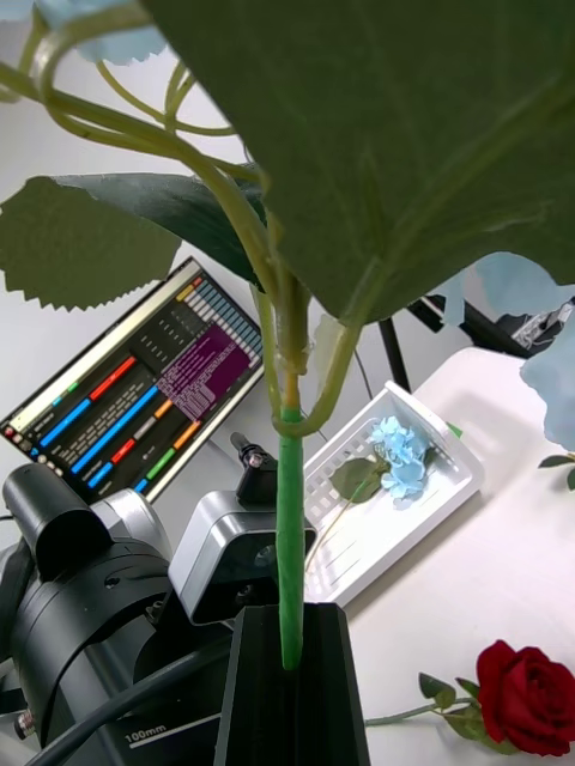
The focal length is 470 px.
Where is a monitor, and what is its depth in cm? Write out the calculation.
Location: (132, 394)
Opposite edges: (95, 341), (190, 448)
Apparent size = sqrt((190 - 95)^2 + (448 - 341)^2) = 143 px
True size ≈ 59.1 cm
Distance from the camera = focal length * true size / apparent size = 470 * 59.1 / 143 = 194.2 cm
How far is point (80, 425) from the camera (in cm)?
184.6
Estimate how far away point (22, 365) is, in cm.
198.4
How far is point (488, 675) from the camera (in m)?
0.409
